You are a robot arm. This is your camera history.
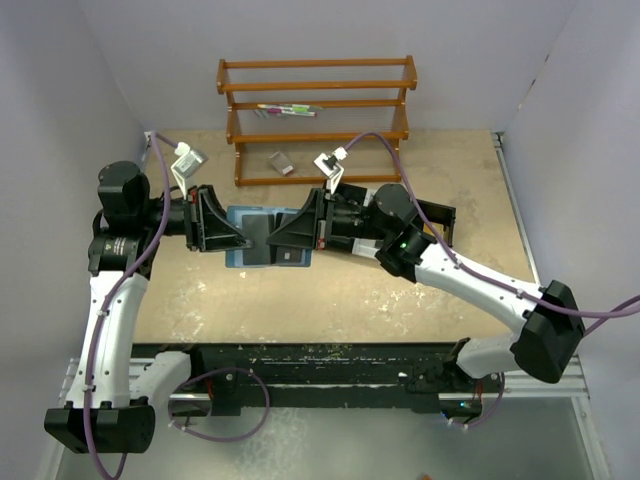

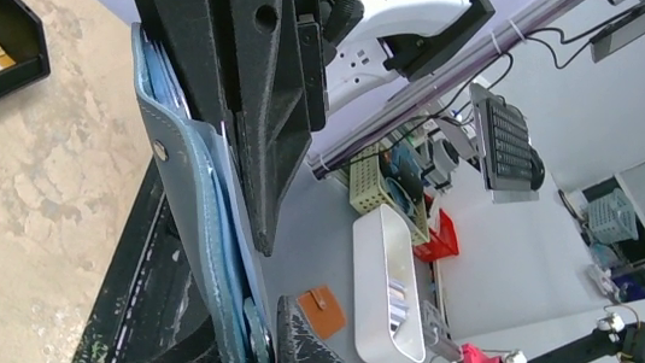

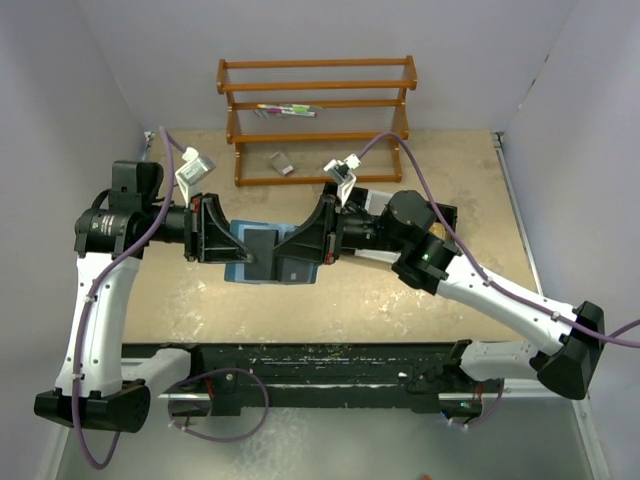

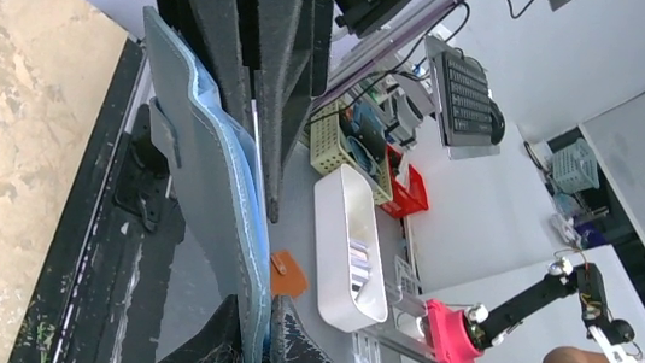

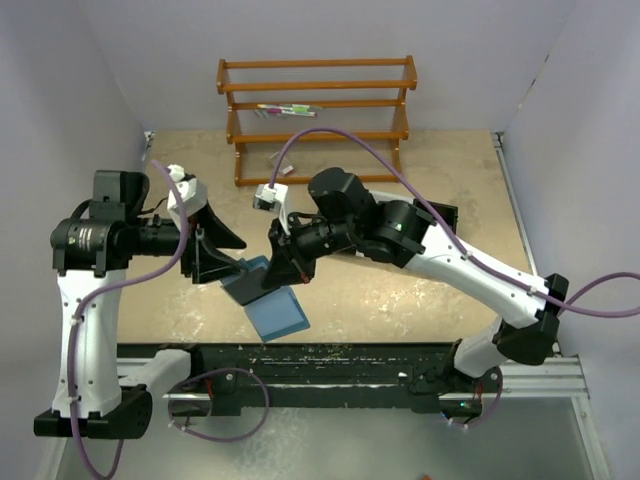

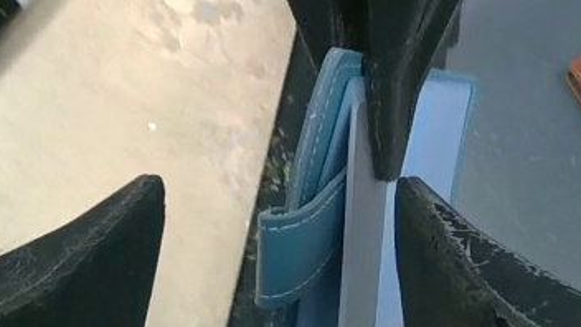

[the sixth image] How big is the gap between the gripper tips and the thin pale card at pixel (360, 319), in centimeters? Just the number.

5.9

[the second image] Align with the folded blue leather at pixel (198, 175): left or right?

left

